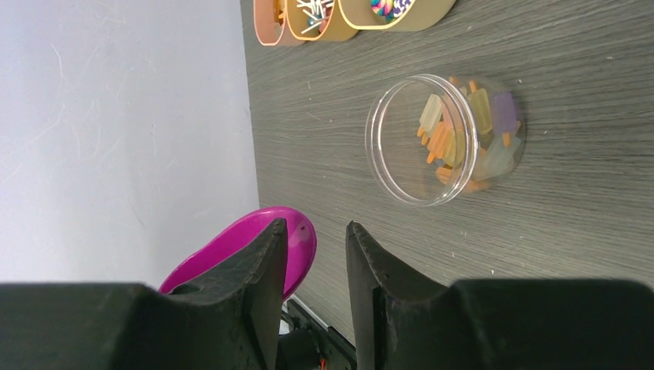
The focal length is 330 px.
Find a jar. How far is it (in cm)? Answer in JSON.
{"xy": [426, 167], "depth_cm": 23.8}
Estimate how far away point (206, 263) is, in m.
0.19
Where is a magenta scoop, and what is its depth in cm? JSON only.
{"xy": [239, 234], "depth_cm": 18.1}
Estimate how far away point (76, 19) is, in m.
0.55
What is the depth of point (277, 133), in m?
0.55
